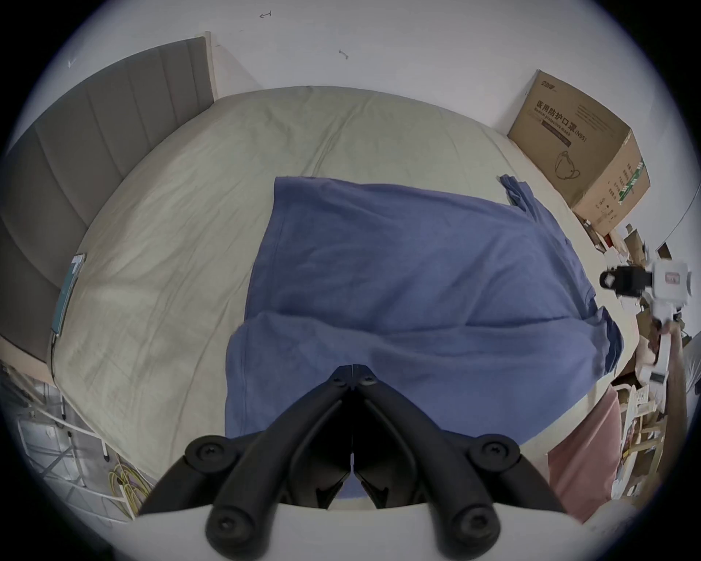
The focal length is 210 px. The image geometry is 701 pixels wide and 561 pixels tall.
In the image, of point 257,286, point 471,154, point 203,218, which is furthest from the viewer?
point 471,154

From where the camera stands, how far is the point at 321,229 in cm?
22.5

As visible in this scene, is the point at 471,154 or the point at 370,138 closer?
the point at 370,138

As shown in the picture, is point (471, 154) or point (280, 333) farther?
point (471, 154)

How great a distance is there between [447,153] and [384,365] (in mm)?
456

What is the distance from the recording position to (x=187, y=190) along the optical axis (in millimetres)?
244

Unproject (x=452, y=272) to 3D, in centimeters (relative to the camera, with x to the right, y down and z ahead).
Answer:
(11.6, -1.0, 21.8)

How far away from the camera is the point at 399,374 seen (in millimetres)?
157

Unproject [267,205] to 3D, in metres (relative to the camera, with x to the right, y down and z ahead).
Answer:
(-0.105, -0.095, 0.237)

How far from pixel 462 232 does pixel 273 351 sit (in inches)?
10.41

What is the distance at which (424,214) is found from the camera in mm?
253

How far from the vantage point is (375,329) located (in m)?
0.184

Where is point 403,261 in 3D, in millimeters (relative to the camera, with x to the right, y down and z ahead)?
(55, -21, 214)

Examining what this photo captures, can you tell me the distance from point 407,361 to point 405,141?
43.0 centimetres

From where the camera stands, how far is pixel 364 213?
242mm

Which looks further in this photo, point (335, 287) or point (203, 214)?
point (203, 214)

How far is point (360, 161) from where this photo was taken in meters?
0.304

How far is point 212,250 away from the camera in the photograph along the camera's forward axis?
20.0cm

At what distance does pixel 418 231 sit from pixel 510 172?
483mm

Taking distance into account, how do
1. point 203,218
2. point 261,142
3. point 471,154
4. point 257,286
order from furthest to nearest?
1. point 471,154
2. point 261,142
3. point 203,218
4. point 257,286

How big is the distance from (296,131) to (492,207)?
1.321 feet

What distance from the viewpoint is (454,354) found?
0.172m

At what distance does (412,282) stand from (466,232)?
0.125 metres
